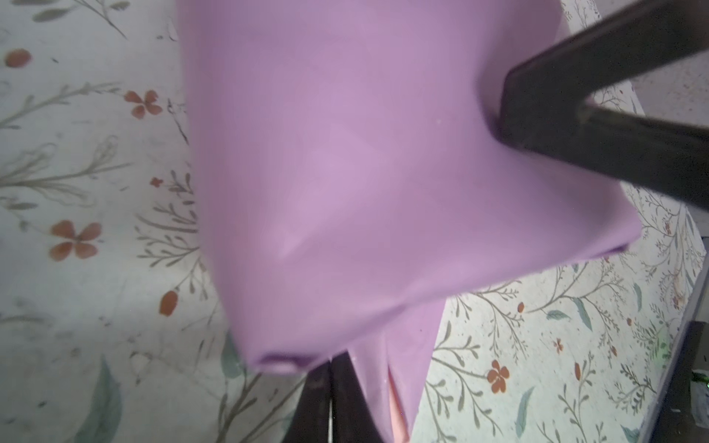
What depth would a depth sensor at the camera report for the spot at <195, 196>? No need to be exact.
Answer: 10 cm.
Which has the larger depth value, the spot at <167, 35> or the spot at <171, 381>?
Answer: It's the spot at <167, 35>.
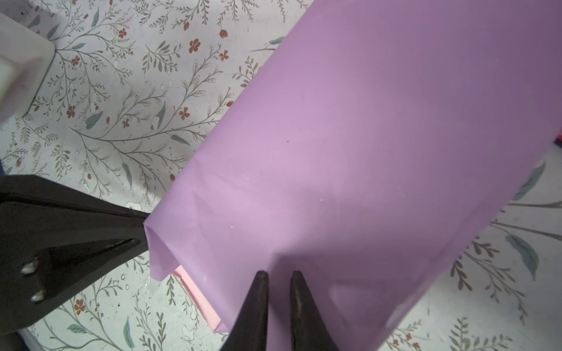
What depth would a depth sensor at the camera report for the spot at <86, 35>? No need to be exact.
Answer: 29 cm.
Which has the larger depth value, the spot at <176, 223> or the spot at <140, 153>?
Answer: It's the spot at <140, 153>.
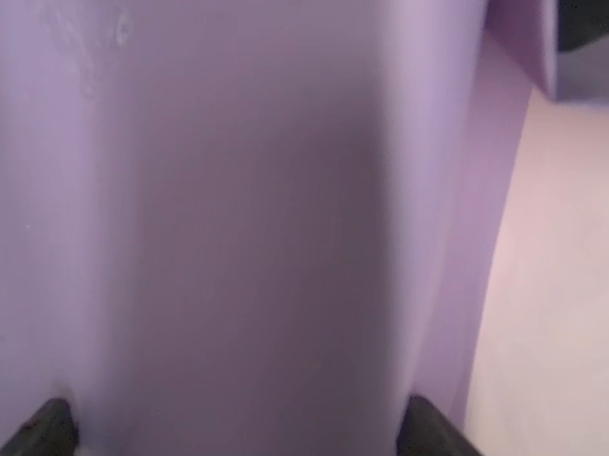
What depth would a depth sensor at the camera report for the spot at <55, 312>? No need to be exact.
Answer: 9 cm.
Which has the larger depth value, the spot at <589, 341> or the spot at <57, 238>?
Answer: It's the spot at <589, 341>.
